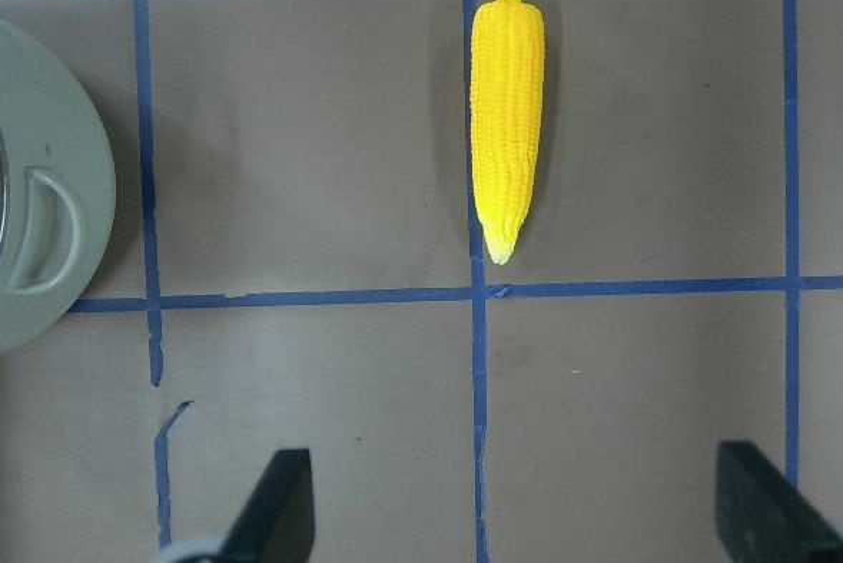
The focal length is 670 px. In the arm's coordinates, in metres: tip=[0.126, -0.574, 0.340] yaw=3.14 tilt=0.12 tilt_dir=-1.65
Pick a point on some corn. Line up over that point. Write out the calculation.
Corn: pixel (507, 33)
Going straight down, the gripper lands at: (478, 304)
Error right in the picture ~ 0.023 m
Error up in the picture ~ 0.186 m
Picture right, in the arm's axes = (cos(yaw), sin(yaw)) = (cos(3.14), sin(3.14)) = (-1.000, 0.002)
Picture up, in the arm's axes = (-sin(yaw), cos(yaw)) = (-0.002, -1.000)
Move = error right * picture right + error up * picture up = 0.023 * (-1.000, 0.002) + 0.186 * (-0.002, -1.000) = (-0.023, -0.186) m
Goal = tip + move = (0.126, -0.574) + (-0.023, -0.186) = (0.103, -0.760) m
Length of the move = sqrt((-0.023)**2 + (-0.186)**2) = 0.187 m
Already lined up (within 0.02 m)? 0.187 >= 0.02, so no
